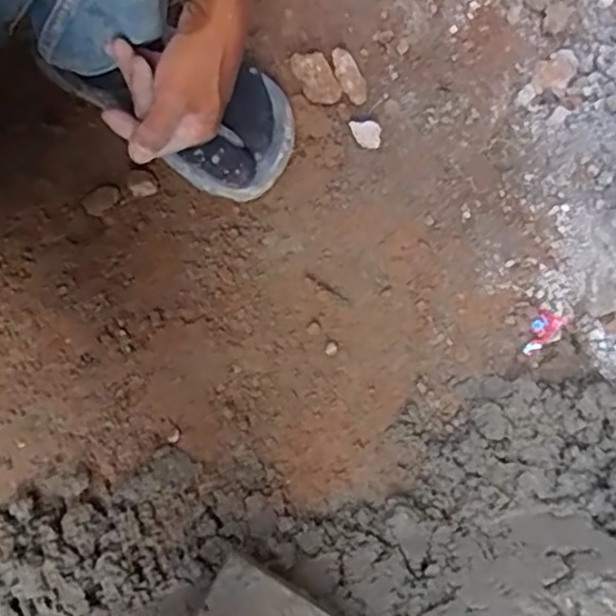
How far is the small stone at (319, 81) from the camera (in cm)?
62.0
